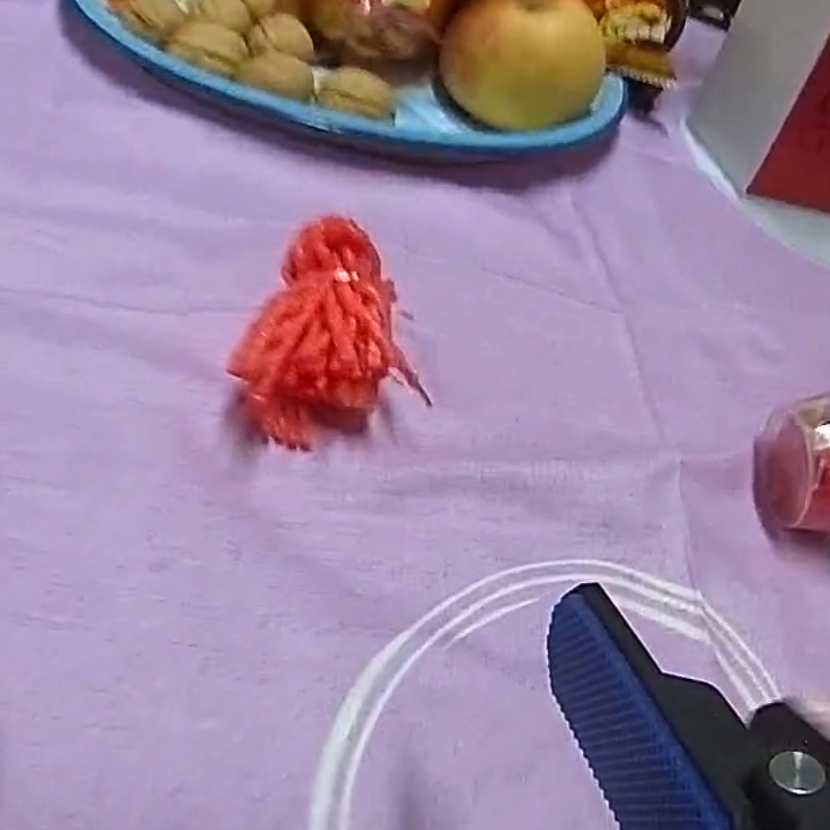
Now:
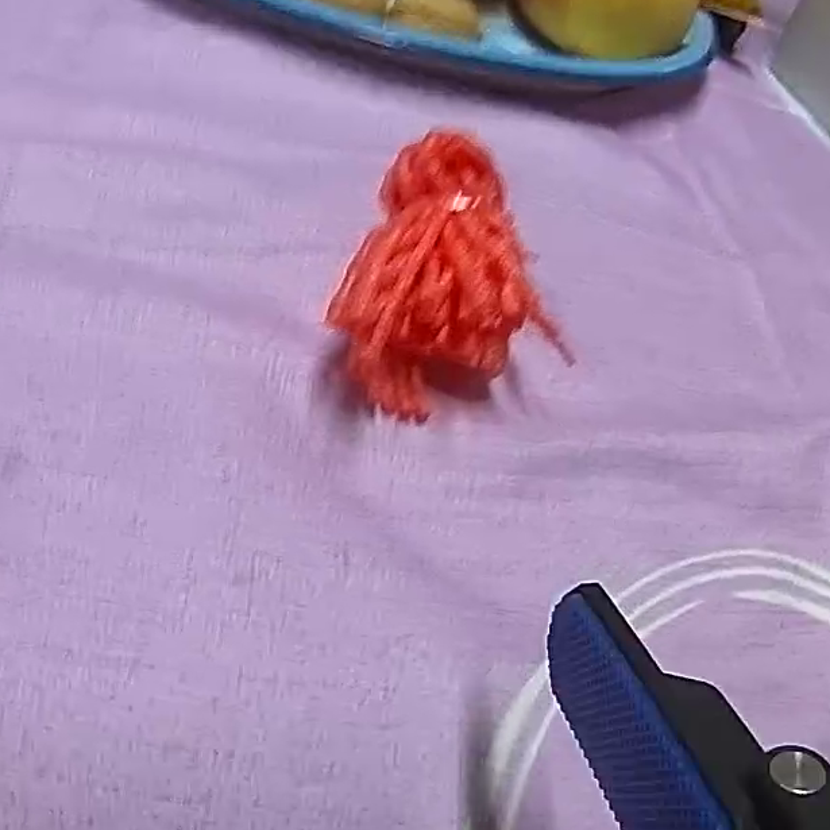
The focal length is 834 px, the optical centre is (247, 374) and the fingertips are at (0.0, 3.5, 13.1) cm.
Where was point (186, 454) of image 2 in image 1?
[122, 471]
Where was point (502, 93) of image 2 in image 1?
[413, 164]
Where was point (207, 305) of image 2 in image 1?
[143, 354]
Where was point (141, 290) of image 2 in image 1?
[93, 342]
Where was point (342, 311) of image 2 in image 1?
[239, 363]
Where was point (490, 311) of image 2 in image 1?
[359, 364]
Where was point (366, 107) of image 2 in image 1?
[289, 181]
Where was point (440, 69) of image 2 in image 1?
[356, 146]
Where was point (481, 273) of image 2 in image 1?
[352, 334]
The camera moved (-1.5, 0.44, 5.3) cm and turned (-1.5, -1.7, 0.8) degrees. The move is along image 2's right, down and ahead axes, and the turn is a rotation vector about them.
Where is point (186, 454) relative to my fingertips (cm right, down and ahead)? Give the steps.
In image 1: (122, 471)
Lens distortion: too large to triangulate
Depth by eye ≈ 17.6 cm
Right of the camera = (x - centre x) * depth / focal length = (186 - 247) * 17.6 / 834 = -1.3 cm
Down from the camera = (y - centre y) * depth / focal length = (454 - 374) * 17.6 / 834 = 1.7 cm
From the fingertips = (right, down, depth) - fingertips = (-1.3, 1.7, 17.6) - (0.0, 3.5, 13.1) = (-1.3, -1.8, 4.5) cm
If I closed now, would that point be between the fingertips? no
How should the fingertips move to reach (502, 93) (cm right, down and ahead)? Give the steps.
In image 1: (413, 164)
Lens distortion: too large to triangulate
Depth by eye ≈ 29.3 cm
Right of the camera ≈ 9.7 cm
Down from the camera ≈ -10.6 cm
From the fingertips = (right, down, depth) - fingertips = (9.7, -10.6, 29.3) - (0.0, 3.5, 13.1) = (9.7, -14.1, 16.2) cm
If I closed now, would that point be between the fingertips? no
